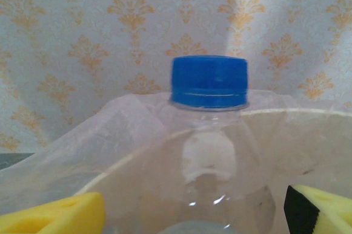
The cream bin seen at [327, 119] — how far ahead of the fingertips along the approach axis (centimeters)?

4.9 cm in the pointing direction.

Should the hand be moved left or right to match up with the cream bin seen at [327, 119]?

Right.

